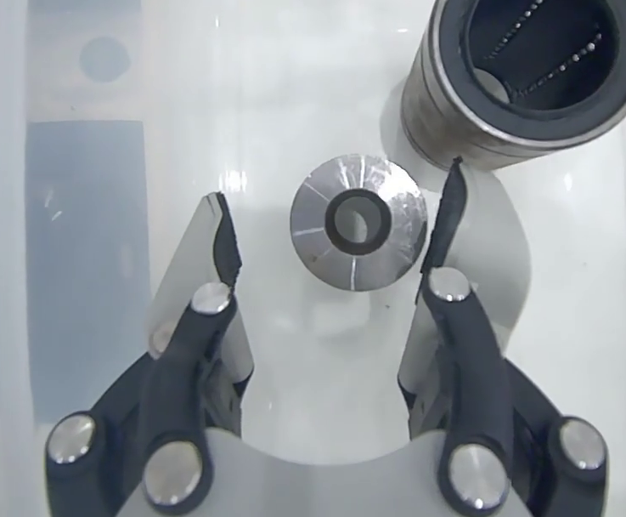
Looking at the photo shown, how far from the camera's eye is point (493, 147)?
9.3cm

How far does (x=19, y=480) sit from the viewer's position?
7.6cm

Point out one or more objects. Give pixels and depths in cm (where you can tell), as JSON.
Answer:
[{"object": "black-and-steel linear bearing", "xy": [535, 52], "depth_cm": 10.8}, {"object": "clear plastic bin", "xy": [4, 118]}, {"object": "small silver cone-shaped collet", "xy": [358, 219], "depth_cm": 11.2}]

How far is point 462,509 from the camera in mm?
57

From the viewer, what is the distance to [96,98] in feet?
0.32

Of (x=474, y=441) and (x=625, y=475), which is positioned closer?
(x=474, y=441)

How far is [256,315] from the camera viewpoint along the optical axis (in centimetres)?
17.1

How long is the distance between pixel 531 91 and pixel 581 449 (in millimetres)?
107

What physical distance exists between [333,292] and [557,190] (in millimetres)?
98

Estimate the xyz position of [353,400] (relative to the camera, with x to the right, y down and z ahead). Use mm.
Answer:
(16, 57, 171)

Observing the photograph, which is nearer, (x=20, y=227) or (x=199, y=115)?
(x=20, y=227)

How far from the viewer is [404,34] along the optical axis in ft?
0.49

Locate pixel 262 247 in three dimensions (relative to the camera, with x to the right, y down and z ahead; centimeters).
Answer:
(-2.2, -0.4, 16.8)

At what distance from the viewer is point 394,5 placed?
14.8 cm

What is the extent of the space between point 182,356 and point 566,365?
0.15m

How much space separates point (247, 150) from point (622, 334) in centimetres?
16.7

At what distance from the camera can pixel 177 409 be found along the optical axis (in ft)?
0.24
